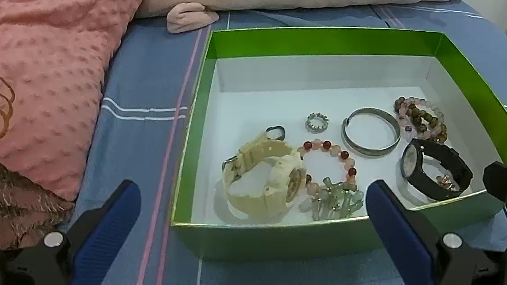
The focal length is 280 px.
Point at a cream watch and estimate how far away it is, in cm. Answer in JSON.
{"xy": [286, 179], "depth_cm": 18.6}
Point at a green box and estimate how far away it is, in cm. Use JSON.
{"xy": [212, 241], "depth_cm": 14.8}
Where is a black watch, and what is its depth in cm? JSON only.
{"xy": [441, 190], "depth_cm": 18.3}
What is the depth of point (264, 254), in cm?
16.7
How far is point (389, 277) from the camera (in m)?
0.158
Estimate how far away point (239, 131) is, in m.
0.272
